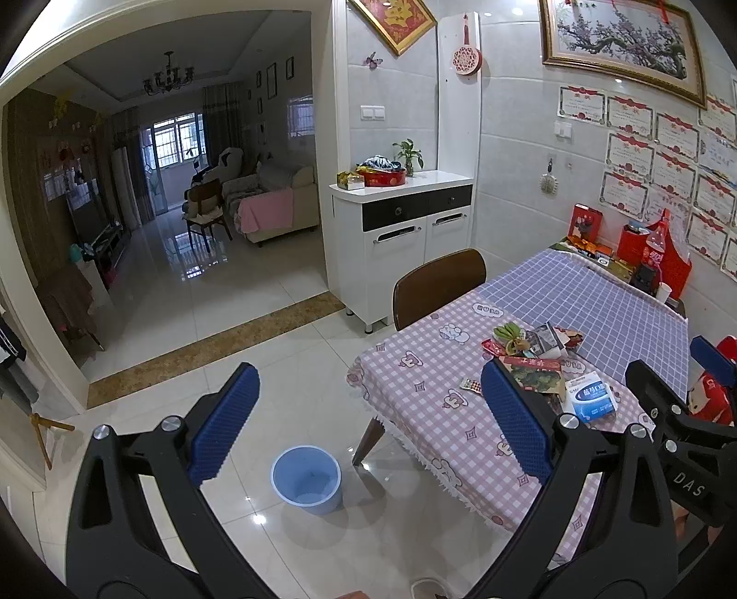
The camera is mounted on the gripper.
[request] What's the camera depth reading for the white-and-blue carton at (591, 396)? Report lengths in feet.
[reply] I'd say 1.5ft.
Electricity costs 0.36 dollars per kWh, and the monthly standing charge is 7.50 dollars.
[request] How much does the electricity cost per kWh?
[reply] 0.36 dollars
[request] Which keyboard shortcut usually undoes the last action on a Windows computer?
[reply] Ctrl+Z
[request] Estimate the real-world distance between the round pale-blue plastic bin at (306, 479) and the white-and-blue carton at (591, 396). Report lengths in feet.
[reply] 3.3ft or so.
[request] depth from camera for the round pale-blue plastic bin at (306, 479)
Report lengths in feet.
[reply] Looks like 3.0ft.
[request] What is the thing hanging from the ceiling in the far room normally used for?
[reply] Lighting the room
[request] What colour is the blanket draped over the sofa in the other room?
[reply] The blanket on the sofa is pink.
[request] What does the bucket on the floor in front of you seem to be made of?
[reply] It seems to be made of plastic.
